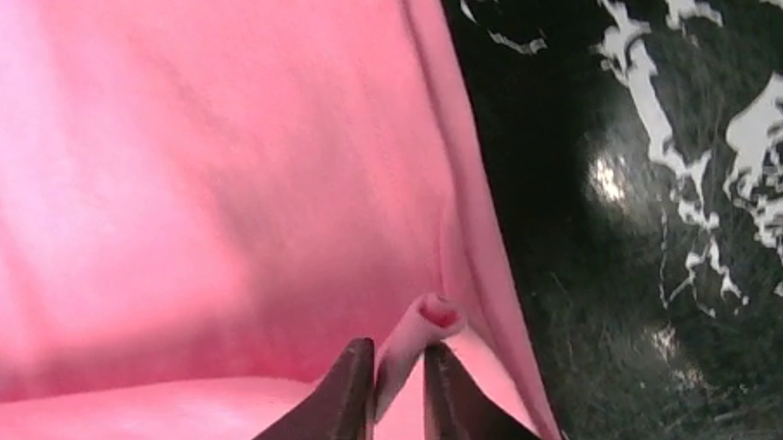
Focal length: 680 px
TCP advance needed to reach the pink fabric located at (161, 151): 7 centimetres
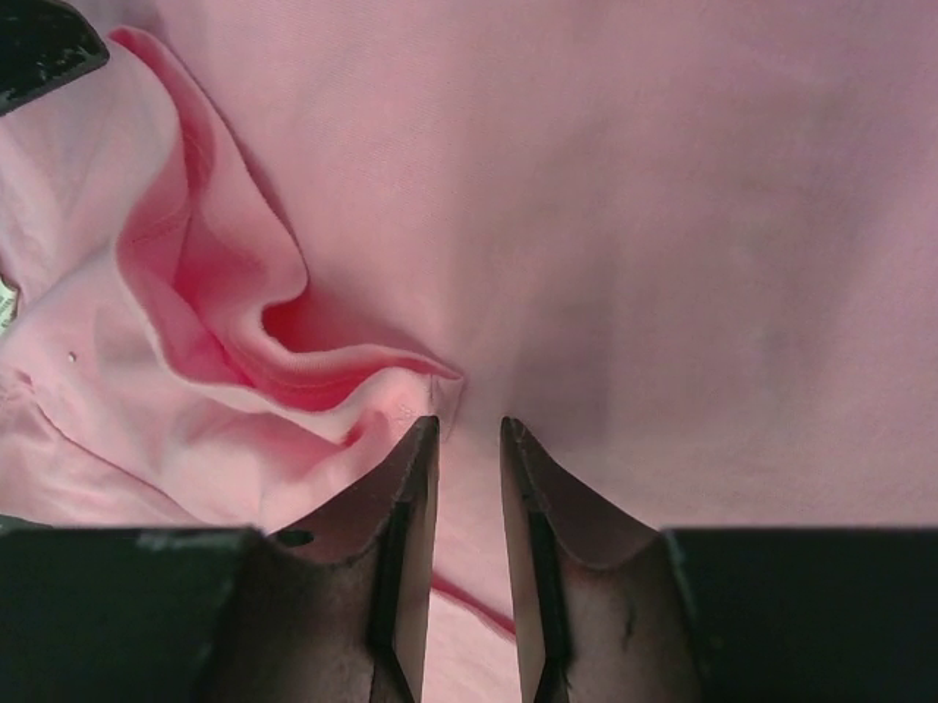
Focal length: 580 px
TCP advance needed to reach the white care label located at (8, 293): 10 centimetres
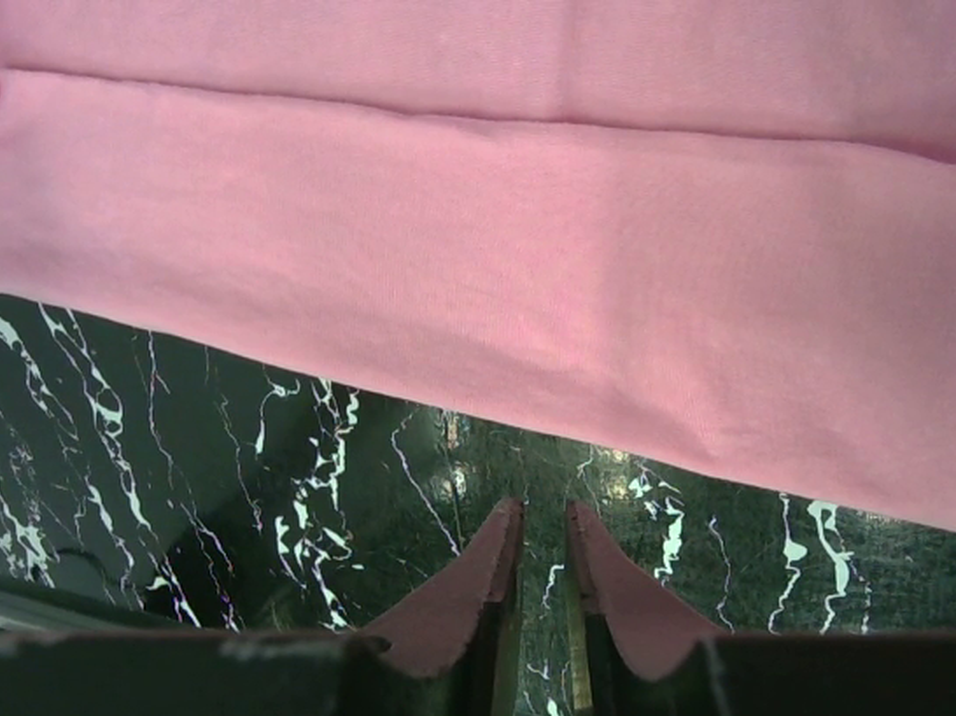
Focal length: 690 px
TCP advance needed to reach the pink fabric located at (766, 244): 8 centimetres
